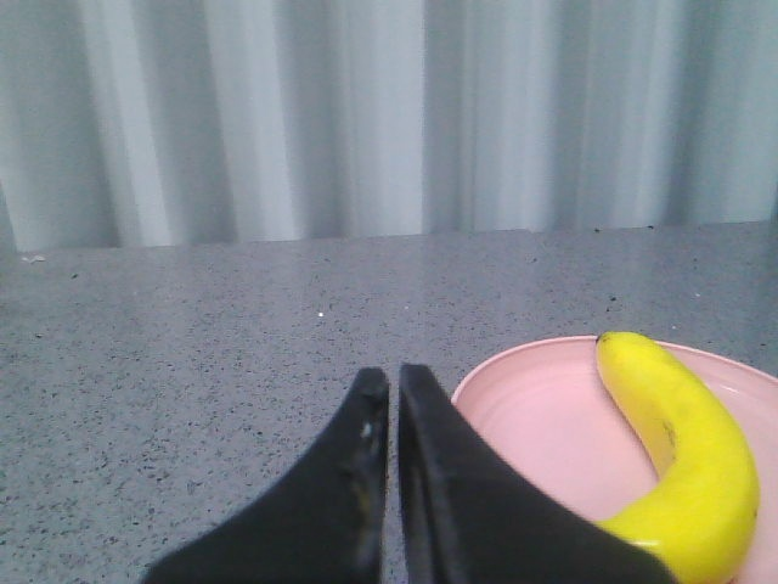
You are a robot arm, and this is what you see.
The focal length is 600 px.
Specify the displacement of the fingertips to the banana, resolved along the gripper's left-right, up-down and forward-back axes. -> 11.9 cm to the right, 10.2 cm down, 8.5 cm forward
